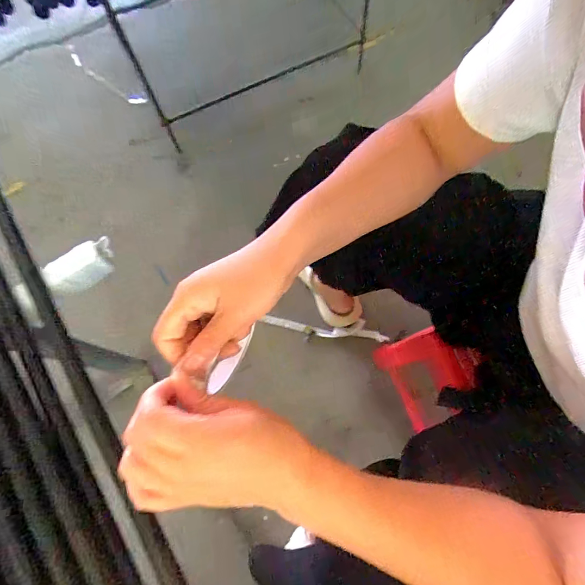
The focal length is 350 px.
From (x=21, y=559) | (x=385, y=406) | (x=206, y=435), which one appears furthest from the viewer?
(x=385, y=406)

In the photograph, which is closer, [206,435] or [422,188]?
[206,435]

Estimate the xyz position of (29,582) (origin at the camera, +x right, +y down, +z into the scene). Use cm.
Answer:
(-17.7, 19.4, 23.8)

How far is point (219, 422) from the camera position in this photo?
224 millimetres

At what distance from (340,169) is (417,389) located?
50.3 cm

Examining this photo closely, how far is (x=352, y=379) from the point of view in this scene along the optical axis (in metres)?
0.820

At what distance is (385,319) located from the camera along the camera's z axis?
2.639 feet

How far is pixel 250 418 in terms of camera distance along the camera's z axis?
23.7 cm

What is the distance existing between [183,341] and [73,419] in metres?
0.116

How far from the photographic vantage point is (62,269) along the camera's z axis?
1.115 feet

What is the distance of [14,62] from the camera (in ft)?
3.686

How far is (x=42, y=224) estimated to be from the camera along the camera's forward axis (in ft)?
3.111

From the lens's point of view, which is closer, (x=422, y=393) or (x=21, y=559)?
(x=21, y=559)

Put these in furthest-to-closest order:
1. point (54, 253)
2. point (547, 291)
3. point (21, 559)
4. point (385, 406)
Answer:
1. point (54, 253)
2. point (385, 406)
3. point (547, 291)
4. point (21, 559)

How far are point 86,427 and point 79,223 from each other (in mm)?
892

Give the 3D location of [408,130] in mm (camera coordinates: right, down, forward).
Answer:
(109, -152, 334)

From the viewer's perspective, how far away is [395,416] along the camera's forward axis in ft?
2.617

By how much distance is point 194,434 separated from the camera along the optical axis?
21.5 cm

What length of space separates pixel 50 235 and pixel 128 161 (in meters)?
0.309

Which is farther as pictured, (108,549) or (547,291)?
(547,291)

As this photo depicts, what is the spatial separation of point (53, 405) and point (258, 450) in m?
0.185

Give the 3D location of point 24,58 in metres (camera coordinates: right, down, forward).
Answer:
(-0.837, -0.732, 1.109)

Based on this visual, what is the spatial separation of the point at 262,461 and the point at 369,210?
233 millimetres
